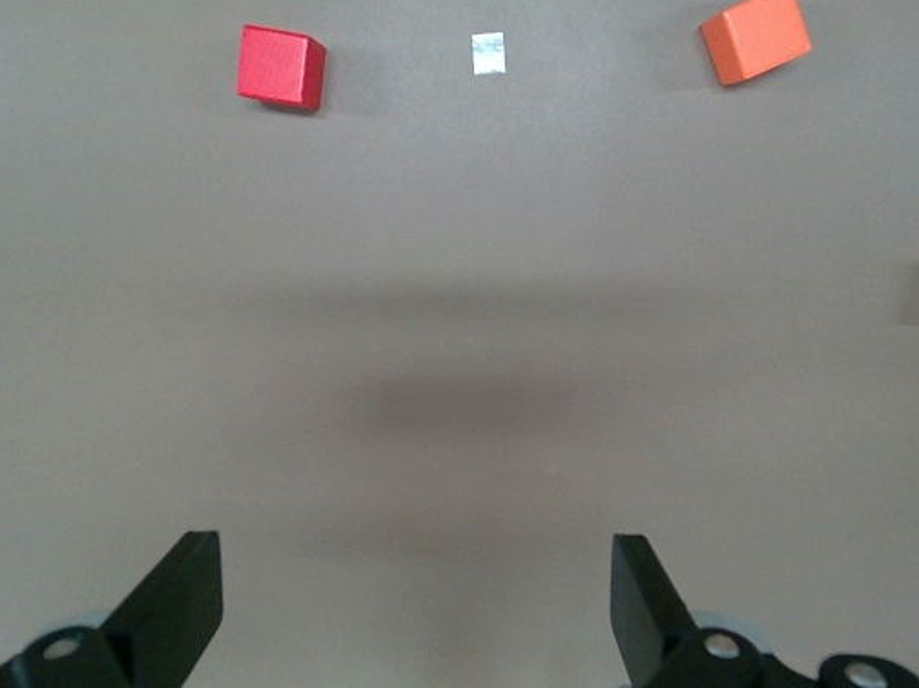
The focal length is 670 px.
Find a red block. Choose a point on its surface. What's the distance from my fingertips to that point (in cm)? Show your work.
Where the fingertips would meet: pixel (418, 549), depth: about 16.4 cm
Red block: pixel (281, 64), depth: about 47.6 cm
Ahead = object depth - fingertip depth = 47.6 - 16.4 = 31.2 cm
Right of the fingertips: about -11.9 cm
Down from the fingertips: about -23.1 cm
Distance = sqrt(ahead^2 + right^2 + down^2) = sqrt(31.2^2 + (-11.9)^2 + (-23.1)^2) = 40.6 cm
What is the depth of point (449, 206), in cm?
53.5
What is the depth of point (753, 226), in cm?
53.1
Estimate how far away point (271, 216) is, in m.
0.541
